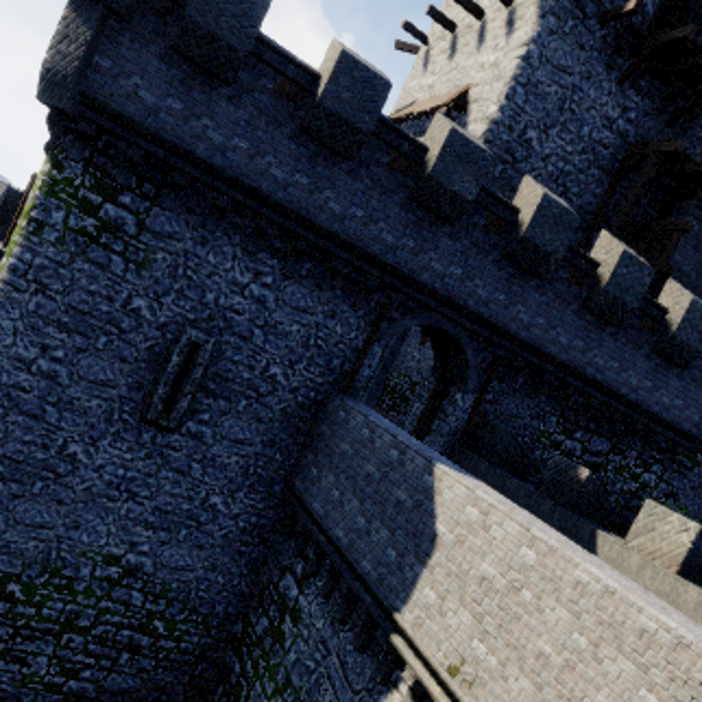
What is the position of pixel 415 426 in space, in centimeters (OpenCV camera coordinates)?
(191, 231, 2046)

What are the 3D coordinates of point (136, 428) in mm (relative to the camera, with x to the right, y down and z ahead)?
(-4968, 1866, 16114)

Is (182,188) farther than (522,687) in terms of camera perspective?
Yes

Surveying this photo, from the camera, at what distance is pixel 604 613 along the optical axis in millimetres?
7937

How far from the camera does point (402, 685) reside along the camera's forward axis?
11189 mm

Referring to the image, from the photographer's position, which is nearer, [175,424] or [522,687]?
[522,687]

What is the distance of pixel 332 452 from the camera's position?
15.9m

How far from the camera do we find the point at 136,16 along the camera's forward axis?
14380mm

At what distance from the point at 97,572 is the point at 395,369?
23.0 m

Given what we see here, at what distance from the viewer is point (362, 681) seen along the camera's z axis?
12.1 m

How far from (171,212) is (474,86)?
14.1 m

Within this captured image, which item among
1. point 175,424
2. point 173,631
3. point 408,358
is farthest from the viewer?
point 408,358

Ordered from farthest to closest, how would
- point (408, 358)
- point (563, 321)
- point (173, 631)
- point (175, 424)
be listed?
point (408, 358) → point (563, 321) → point (173, 631) → point (175, 424)

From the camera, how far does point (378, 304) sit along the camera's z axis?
699 inches

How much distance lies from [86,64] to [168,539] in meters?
10.5

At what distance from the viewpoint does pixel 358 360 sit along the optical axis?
57.9 ft

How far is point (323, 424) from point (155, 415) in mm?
3950

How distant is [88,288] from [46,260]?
38.0 inches

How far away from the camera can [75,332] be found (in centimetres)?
1533

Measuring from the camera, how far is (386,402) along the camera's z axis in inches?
1443

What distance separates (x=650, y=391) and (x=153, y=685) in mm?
16352

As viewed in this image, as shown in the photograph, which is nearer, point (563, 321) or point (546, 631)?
point (546, 631)

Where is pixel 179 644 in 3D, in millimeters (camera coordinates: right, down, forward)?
(-4425, 7634, 17385)
